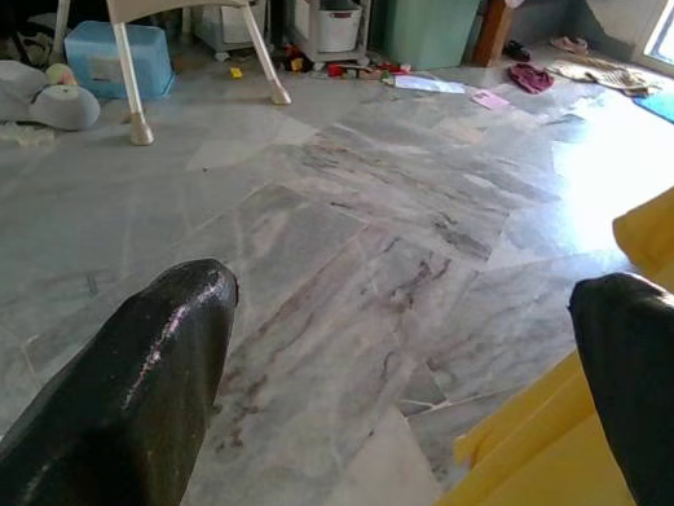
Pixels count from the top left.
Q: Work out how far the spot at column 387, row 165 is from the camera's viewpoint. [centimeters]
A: 161.0 centimeters, roughly.
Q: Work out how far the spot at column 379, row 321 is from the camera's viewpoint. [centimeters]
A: 112.3 centimeters, roughly.
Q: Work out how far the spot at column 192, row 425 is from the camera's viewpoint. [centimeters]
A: 8.0 centimeters, roughly.
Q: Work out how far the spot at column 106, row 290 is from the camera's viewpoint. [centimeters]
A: 109.6 centimeters, roughly.
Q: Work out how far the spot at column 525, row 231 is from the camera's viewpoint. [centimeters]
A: 143.4 centimeters, roughly.
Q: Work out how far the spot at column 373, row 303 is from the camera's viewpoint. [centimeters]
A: 116.1 centimeters, roughly.
